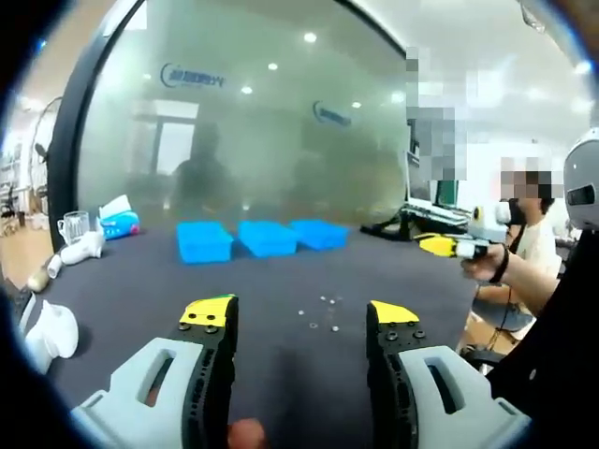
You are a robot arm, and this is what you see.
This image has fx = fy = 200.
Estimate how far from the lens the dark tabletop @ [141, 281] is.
24.1 centimetres
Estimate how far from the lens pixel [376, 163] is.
108.9 centimetres
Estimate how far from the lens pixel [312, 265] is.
44.8 centimetres
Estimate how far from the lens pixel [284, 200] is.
78.9 centimetres
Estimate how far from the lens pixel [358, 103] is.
92.6 centimetres
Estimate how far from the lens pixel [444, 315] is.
24.3 centimetres
